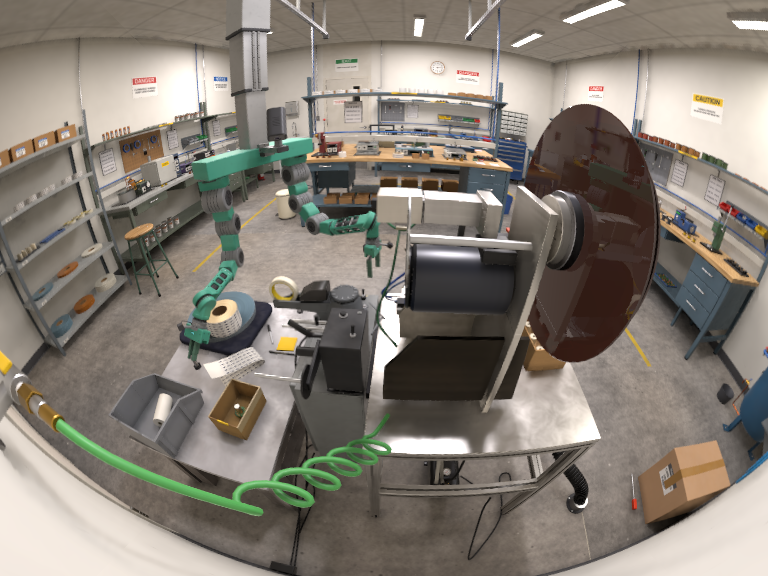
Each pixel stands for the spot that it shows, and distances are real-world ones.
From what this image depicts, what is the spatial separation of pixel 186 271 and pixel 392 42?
18.922 feet

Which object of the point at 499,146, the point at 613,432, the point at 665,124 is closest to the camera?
the point at 613,432

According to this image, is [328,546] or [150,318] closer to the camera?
[328,546]

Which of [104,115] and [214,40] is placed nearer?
[104,115]

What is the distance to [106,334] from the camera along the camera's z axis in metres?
1.848

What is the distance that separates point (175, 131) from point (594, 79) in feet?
22.558

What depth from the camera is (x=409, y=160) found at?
9.905 feet

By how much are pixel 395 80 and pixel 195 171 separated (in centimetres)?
575.7

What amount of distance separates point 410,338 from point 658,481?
153.7cm

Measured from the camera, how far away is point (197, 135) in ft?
12.541

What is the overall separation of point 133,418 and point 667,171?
5.094 meters

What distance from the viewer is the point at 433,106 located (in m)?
5.456

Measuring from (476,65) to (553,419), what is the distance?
21.971 ft

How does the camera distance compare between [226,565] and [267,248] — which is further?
[267,248]

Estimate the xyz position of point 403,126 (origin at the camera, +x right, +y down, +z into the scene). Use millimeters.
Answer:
(398, -3294, 5455)

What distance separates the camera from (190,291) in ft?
7.952

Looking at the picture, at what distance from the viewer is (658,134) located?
226.0cm

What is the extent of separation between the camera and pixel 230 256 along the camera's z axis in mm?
1285

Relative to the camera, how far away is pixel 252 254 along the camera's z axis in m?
3.009

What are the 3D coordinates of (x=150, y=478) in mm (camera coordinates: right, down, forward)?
(-196, 160, 158)

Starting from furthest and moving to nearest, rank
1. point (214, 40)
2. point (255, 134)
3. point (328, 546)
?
1. point (214, 40)
2. point (255, 134)
3. point (328, 546)

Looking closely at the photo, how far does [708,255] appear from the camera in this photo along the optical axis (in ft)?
4.545

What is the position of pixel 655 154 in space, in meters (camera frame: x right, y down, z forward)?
(3.428, -1.686, 2.366)
